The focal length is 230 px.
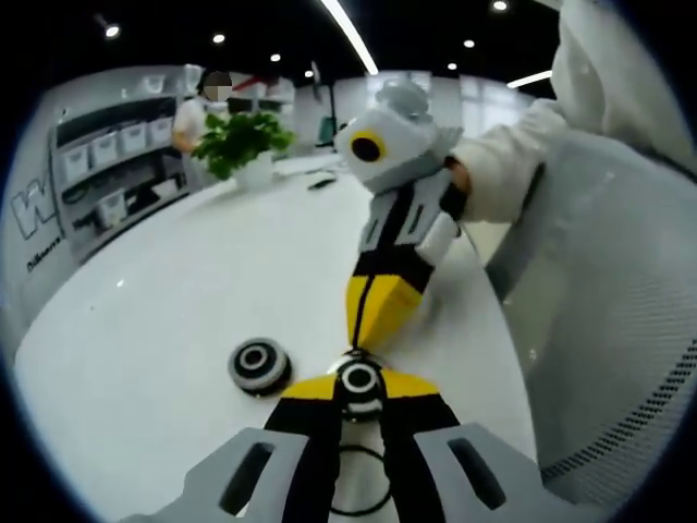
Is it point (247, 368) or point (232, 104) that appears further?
point (232, 104)

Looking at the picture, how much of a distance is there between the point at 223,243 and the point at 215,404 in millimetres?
298

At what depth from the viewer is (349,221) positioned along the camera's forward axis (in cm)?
37.7

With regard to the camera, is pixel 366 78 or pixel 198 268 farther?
pixel 366 78

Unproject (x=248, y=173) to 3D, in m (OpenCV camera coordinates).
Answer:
(-0.357, -0.313, 0.673)

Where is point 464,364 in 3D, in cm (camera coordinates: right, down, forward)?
(7.8, 6.9, 14.1)

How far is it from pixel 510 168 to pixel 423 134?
118mm

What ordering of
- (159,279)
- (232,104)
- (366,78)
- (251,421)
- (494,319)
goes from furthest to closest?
(366,78), (232,104), (159,279), (494,319), (251,421)

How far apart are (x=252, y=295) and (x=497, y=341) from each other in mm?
234

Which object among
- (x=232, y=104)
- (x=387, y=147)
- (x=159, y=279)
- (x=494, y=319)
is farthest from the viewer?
(x=232, y=104)

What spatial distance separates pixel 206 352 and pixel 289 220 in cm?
29.6

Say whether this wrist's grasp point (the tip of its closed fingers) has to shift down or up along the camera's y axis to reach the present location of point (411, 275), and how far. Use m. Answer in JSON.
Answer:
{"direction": "up", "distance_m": 0.054}

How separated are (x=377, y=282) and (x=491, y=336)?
10.9 cm

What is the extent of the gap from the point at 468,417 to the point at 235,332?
193mm

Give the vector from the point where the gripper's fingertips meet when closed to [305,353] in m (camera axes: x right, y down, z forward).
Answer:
(-0.041, 0.006, 0.047)

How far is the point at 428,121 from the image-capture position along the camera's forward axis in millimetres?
142

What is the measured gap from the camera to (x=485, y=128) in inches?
149.43

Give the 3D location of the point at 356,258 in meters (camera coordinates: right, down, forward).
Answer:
(0.002, -0.010, 0.274)

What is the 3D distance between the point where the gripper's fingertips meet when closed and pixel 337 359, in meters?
0.04

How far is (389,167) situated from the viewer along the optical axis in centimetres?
16.0

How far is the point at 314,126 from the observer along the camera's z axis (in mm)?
4432

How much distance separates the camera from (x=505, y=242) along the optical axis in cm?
22.4

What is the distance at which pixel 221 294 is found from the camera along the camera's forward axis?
9.02 inches

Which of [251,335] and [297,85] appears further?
[297,85]

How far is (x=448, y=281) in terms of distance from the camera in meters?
0.22

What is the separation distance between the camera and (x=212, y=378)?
0.14 metres

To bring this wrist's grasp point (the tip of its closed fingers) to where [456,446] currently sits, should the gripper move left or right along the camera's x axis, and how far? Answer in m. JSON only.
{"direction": "right", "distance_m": 0.027}
